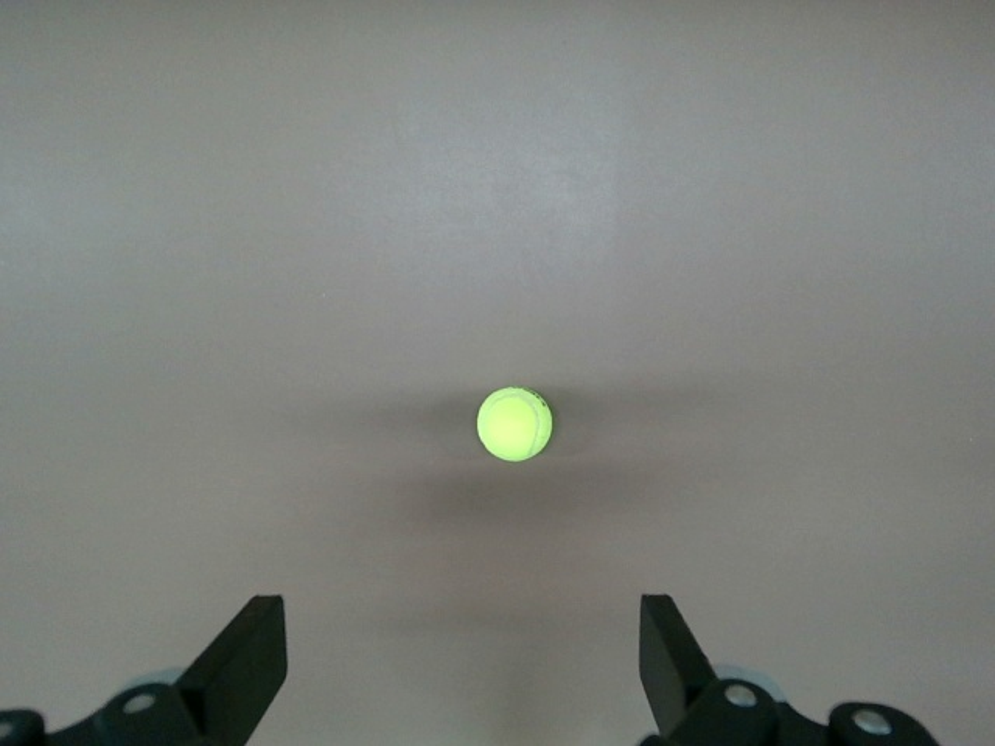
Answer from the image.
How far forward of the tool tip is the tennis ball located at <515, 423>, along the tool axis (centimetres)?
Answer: 32.3 centimetres
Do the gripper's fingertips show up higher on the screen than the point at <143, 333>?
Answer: no
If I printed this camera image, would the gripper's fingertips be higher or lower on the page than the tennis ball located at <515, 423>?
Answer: lower
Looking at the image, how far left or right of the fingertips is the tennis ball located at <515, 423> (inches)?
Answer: right: 0.8 inches
